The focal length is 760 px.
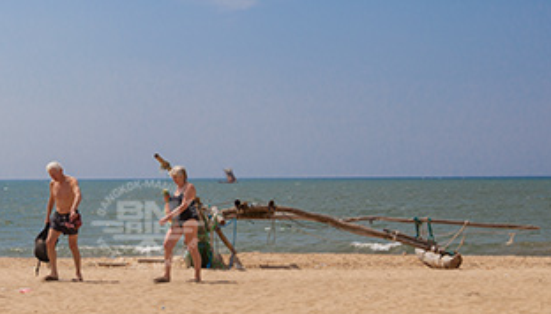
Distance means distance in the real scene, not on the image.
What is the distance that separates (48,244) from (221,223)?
508 centimetres

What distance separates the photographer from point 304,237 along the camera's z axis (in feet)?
99.7

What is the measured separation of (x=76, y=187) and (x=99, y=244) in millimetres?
15876

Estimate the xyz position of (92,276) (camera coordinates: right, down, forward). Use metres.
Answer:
(-3.37, 2.21, 13.70)

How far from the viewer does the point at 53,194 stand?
1172 centimetres

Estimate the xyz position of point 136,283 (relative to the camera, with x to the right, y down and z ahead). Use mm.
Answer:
(-2305, 2111, 12456)

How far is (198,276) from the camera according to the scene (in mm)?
12431

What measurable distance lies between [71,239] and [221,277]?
3219 millimetres

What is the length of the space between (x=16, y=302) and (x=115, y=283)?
258 centimetres

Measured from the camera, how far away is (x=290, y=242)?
28388 millimetres

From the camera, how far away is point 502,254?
2554cm

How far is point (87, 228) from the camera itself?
115ft

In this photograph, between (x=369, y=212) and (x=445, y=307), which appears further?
(x=369, y=212)

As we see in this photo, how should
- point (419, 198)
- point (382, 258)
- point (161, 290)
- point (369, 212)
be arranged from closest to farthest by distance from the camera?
point (161, 290), point (382, 258), point (369, 212), point (419, 198)

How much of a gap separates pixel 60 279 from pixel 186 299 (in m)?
3.13

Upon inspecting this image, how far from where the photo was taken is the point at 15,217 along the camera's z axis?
145ft

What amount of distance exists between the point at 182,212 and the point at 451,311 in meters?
4.26

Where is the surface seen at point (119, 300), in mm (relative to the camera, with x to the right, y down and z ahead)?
(-2167, 2007, 10333)

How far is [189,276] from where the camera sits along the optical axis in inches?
551

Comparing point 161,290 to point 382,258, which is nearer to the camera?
point 161,290

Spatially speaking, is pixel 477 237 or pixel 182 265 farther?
pixel 477 237

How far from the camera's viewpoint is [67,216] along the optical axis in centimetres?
1179

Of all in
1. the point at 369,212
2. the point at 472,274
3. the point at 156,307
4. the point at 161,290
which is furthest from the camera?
the point at 369,212
